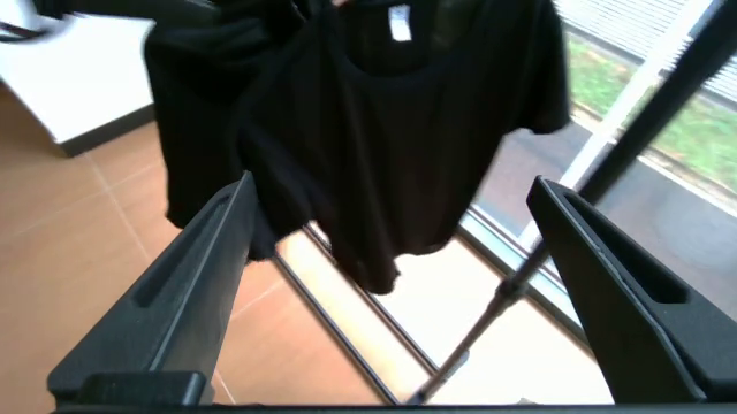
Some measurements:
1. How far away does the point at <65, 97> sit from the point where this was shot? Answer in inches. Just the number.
59
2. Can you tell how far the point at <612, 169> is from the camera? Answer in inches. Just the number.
11
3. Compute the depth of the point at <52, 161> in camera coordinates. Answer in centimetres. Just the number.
154
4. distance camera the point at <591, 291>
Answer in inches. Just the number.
4
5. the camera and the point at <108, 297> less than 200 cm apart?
Yes.
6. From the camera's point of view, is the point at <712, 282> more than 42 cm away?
Yes.
